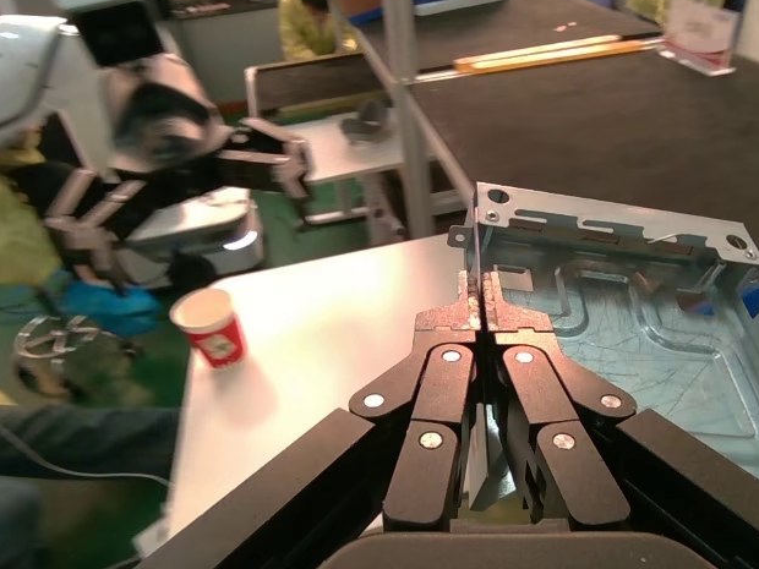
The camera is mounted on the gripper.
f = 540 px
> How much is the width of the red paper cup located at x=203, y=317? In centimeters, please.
7.8 centimeters
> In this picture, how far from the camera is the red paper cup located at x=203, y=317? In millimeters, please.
771 millimeters
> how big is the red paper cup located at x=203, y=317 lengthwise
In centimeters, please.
12.6 centimeters
